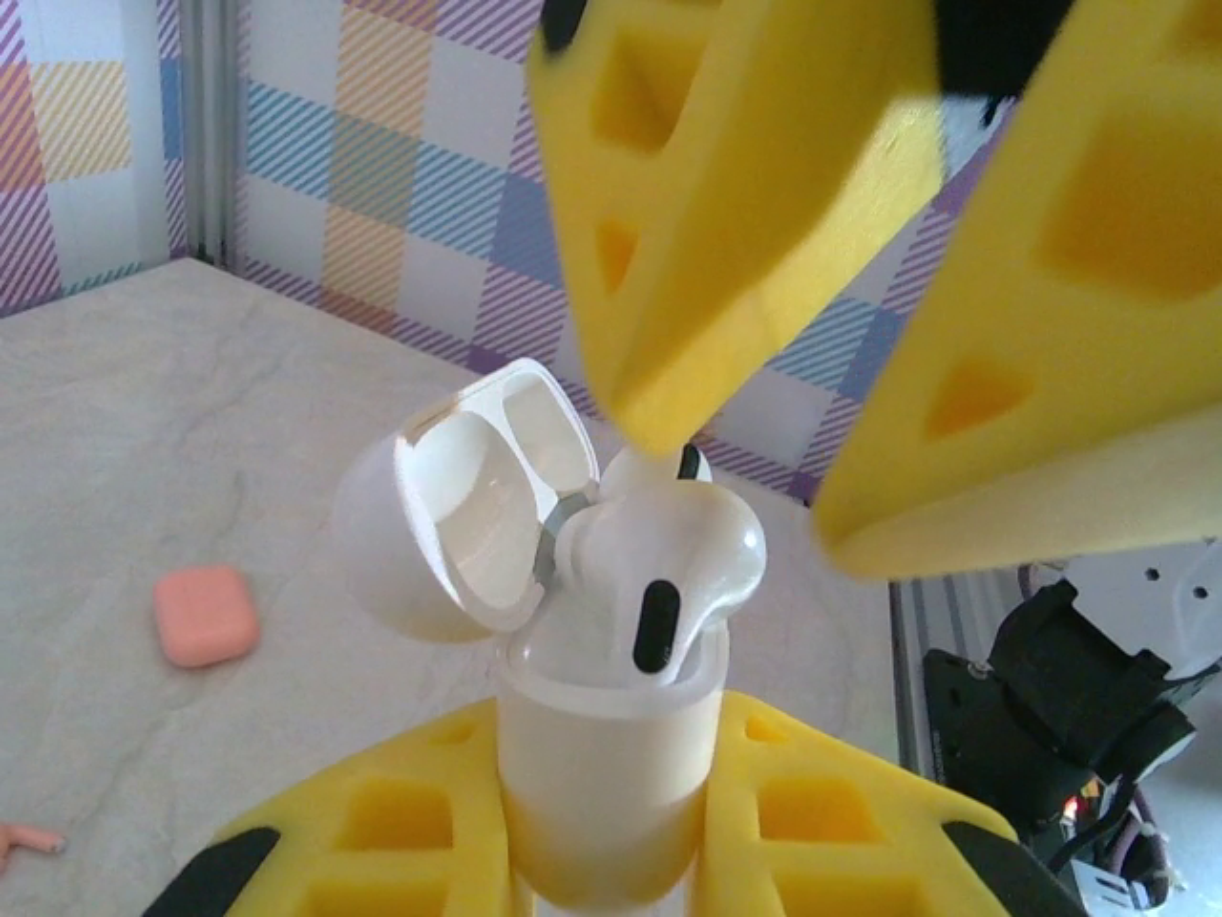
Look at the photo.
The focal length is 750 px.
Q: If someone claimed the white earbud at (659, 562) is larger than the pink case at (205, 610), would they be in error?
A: yes
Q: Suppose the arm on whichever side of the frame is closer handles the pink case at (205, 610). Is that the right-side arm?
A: no
